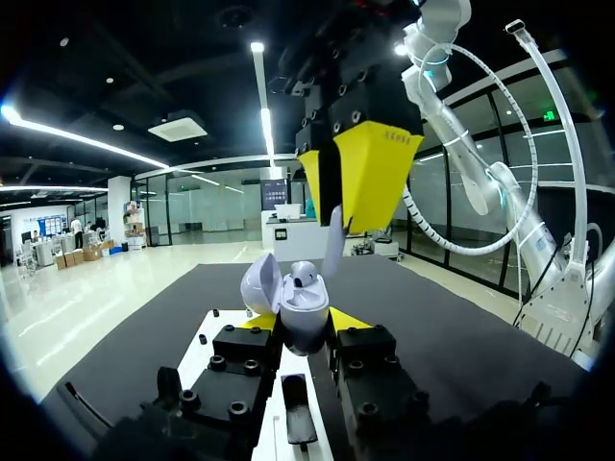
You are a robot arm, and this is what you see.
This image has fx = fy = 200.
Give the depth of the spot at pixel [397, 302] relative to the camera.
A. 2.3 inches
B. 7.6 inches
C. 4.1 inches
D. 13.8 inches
D
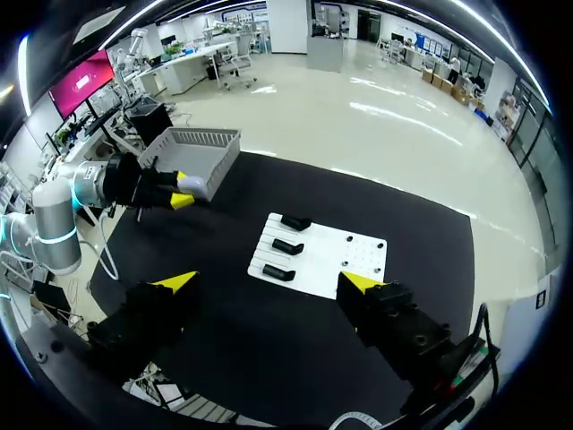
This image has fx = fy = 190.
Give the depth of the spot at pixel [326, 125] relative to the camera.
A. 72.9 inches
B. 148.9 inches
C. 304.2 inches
A
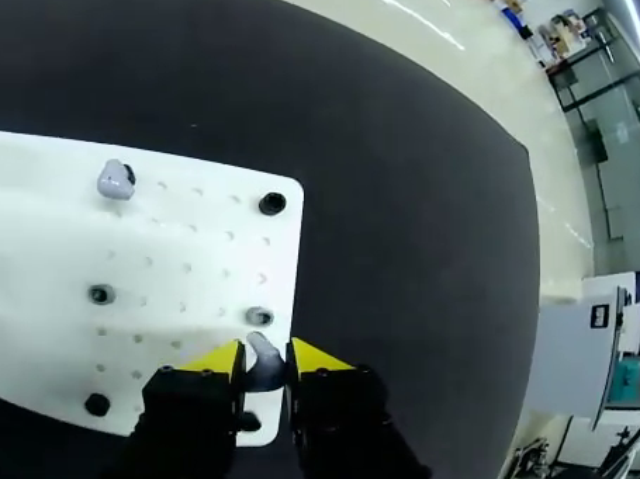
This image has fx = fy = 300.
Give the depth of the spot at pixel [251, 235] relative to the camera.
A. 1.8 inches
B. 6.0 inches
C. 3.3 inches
B
